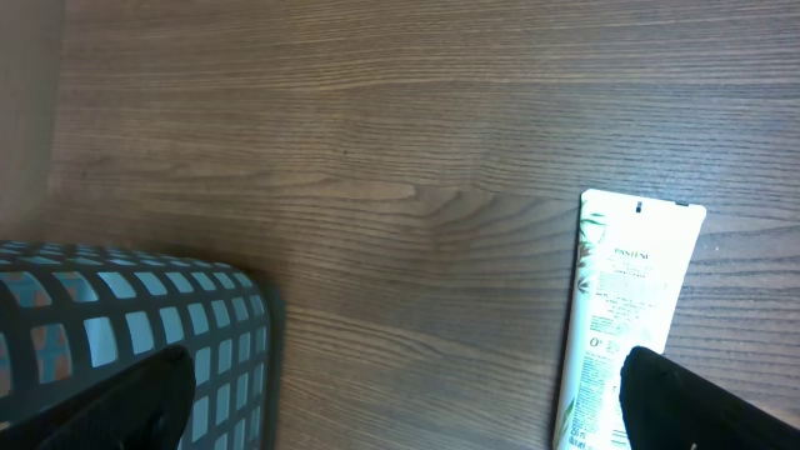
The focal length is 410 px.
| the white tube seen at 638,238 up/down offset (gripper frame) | Down 58 millimetres |
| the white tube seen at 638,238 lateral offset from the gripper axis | Right 163 millimetres |
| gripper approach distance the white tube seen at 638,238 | 176 millimetres |
